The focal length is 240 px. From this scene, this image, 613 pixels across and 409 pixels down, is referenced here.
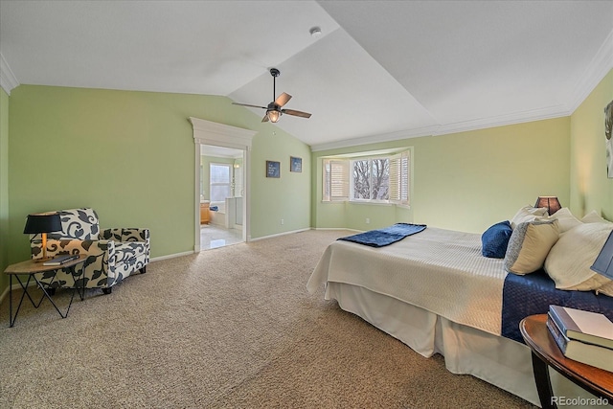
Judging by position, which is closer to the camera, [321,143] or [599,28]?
[599,28]

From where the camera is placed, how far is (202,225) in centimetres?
773

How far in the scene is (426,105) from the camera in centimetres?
363

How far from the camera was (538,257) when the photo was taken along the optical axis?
1.53 m

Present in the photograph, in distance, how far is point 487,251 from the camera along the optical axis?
198 cm

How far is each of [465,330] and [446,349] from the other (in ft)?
0.58

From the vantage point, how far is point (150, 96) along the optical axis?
3910 mm

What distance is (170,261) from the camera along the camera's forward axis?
3959 mm

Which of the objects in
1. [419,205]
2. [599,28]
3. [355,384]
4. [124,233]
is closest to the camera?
[355,384]

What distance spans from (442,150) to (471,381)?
158 inches

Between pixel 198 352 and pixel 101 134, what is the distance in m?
3.46

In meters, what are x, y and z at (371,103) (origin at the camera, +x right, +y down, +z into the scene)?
(1.13, -1.76, 4.22)

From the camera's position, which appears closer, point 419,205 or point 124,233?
point 124,233

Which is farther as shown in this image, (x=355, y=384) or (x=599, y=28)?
(x=599, y=28)

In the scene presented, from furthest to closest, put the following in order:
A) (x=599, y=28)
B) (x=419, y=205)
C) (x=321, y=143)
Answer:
(x=321, y=143) → (x=419, y=205) → (x=599, y=28)

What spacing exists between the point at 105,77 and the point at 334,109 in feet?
11.5

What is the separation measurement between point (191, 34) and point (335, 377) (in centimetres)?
337

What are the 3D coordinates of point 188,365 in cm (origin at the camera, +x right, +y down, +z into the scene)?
(-81, 110, 165)

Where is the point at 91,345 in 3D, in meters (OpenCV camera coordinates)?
(-1.66, 1.09, 1.86)

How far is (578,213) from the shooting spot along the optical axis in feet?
9.90

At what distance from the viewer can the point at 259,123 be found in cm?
547

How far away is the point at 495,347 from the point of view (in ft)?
4.93

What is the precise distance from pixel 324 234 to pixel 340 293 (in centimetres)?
391
